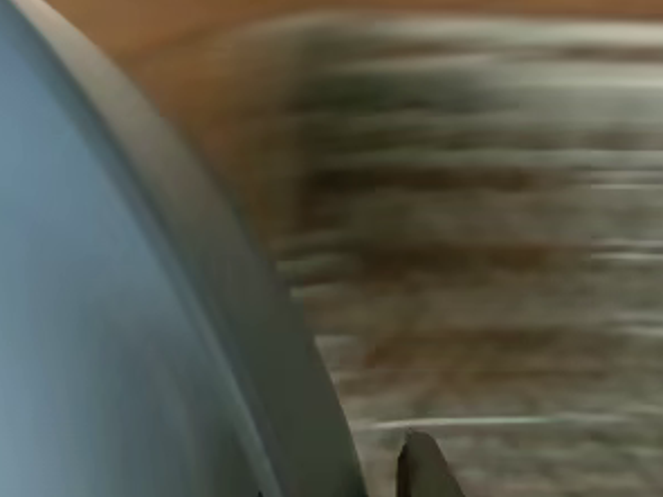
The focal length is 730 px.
The 3D distance between the spot at (340, 244) and the spot at (457, 426) comes to thirteen centimetres.
The 3D distance between the spot at (486, 46) and the spot at (259, 10) comes to eighteen centimetres.
The 3D distance between the spot at (329, 127) and the spot at (196, 100) comes to ten centimetres.
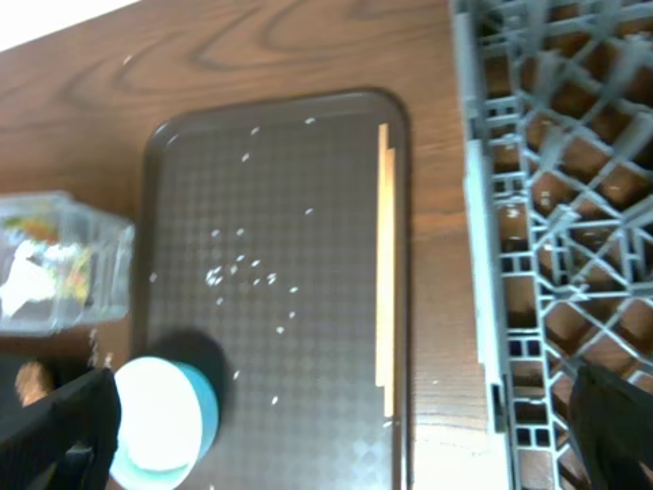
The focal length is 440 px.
The 3D distance between the spot at (290, 168) and the white tissue at (26, 279) comes to thirty-five centimetres.
The 3D distance between the spot at (34, 380) and the spot at (369, 346) comes to thirty-nine centimetres.
The 3D distance between the spot at (615, 150) and the spot at (376, 300) comes to twenty-three centimetres.
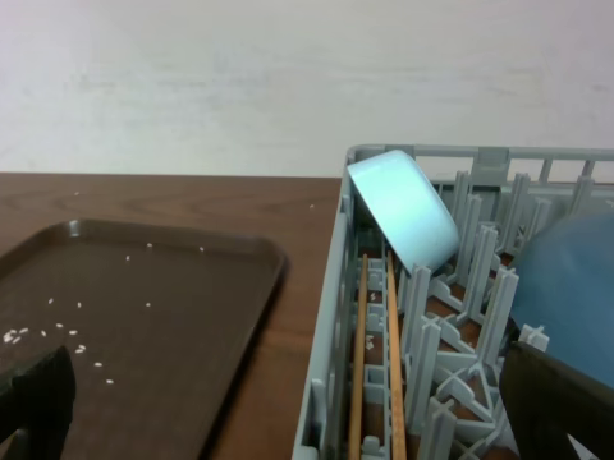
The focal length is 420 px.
The 3D distance between the brown tray at (179, 332) and the spot at (142, 343) comes to three centimetres.
The 3D distance between the spot at (386, 302) and the spot at (563, 208) comes to twenty-three centimetres.
The 3D distance between the spot at (282, 428) and the spot at (562, 28) comes to fifty-five centimetres.
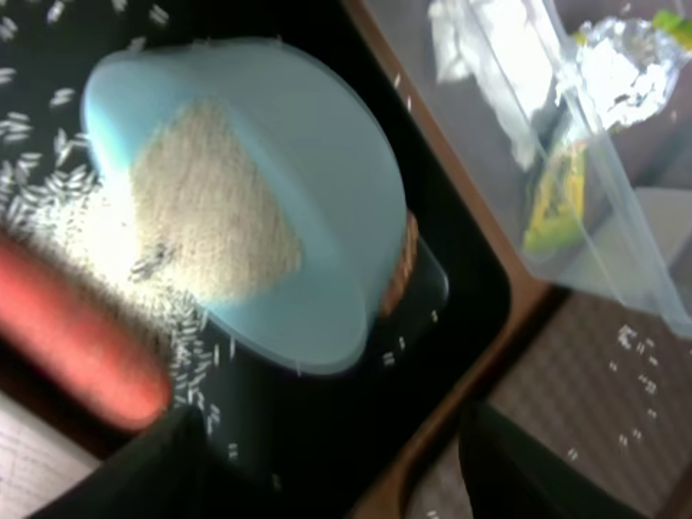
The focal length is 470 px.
The 3D distance between the spot at (414, 28) and the spot at (642, 69) comes to twelve centimetres.
The 3D distance between the spot at (591, 258) and the spot at (462, 81) comes to eleven centimetres.
The 3D distance between the spot at (430, 460) and the spot at (152, 52) comes to twenty-seven centimetres.
